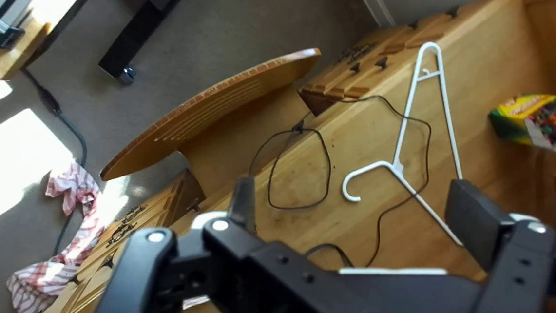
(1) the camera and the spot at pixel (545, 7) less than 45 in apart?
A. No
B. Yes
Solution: B
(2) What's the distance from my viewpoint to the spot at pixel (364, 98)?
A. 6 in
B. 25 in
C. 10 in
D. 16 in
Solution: B
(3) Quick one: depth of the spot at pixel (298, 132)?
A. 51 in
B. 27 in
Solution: B
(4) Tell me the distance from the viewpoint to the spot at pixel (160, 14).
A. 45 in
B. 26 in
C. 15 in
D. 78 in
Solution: A
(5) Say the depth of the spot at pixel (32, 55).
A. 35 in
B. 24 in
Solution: B
